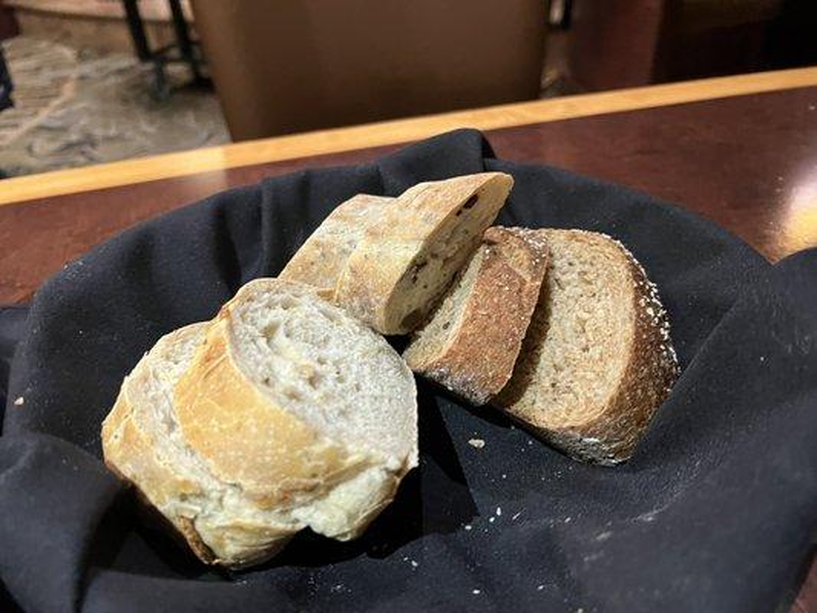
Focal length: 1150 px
To grasp the bread located at 265,423, what opening width is needed?

I'd estimate 3.9 inches.

